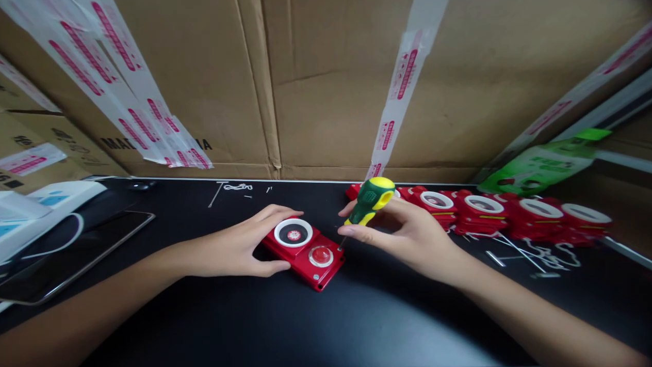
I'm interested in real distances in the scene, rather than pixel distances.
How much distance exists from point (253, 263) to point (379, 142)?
381 millimetres

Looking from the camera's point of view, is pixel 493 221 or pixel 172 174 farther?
pixel 172 174

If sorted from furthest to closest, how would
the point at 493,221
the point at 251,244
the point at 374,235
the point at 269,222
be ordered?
the point at 493,221 > the point at 269,222 > the point at 251,244 > the point at 374,235

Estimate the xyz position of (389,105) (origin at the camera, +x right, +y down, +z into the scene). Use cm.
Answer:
(12.0, -19.8, 32.1)

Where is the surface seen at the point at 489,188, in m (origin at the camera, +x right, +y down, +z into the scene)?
(0.420, 0.016, 0.466)

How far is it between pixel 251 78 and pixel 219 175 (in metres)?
0.30

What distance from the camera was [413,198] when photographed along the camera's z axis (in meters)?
0.34

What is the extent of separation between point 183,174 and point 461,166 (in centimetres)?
73.5

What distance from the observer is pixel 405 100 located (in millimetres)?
318

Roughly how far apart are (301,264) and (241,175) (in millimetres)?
327

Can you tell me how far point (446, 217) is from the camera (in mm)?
331

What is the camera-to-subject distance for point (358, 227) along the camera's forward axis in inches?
6.78

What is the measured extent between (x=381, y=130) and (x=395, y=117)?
0.04 metres

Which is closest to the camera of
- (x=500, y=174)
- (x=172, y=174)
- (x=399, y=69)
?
(x=399, y=69)

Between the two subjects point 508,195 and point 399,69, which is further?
point 508,195

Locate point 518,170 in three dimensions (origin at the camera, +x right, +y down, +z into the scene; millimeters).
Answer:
(434, -38, 414)

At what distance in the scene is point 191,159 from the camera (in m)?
0.36

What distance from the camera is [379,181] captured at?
0.15 metres

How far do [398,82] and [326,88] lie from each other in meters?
0.12

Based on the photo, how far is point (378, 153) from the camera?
406 mm

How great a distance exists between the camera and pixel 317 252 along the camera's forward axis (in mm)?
209

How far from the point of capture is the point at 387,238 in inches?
6.66

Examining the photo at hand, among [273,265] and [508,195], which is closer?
[273,265]
